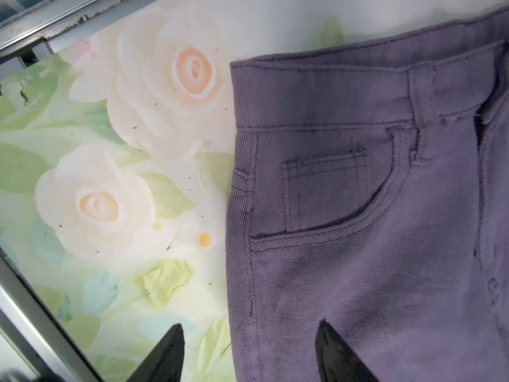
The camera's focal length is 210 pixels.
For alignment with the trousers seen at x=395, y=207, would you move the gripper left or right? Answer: Right.
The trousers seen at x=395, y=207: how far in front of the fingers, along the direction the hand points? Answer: 7.0 centimetres.
